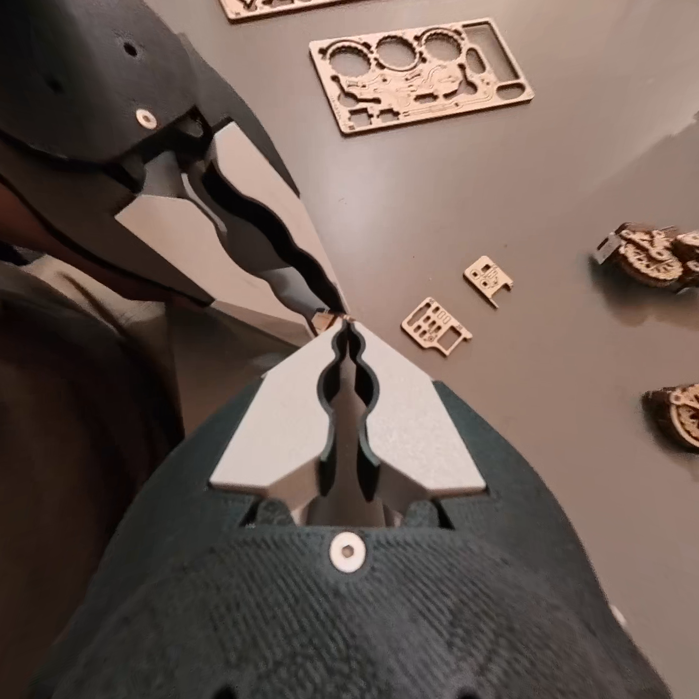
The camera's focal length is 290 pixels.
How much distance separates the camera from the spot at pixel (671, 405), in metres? The camera is 0.171 m from the spot at pixel (671, 405).
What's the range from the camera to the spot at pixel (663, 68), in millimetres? Approximately 266 mm.
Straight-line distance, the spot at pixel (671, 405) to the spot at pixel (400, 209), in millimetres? 204 mm or so.
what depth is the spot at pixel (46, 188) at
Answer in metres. It's about 0.088 m away.
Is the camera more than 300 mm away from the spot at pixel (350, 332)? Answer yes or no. no
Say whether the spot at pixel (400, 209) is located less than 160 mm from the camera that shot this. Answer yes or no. no
